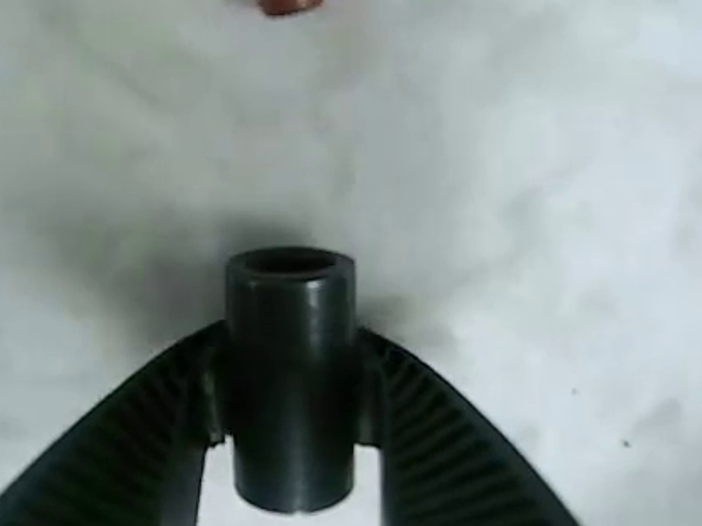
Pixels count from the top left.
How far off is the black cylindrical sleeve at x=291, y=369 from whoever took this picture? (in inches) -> 4.1 inches.
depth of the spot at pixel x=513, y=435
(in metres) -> 0.118 metres.
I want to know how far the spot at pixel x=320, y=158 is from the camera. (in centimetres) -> 10.0 centimetres.
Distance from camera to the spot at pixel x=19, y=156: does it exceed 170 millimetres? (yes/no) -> No.
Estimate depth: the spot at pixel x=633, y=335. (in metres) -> 0.113 metres.
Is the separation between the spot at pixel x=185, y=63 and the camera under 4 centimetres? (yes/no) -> No.
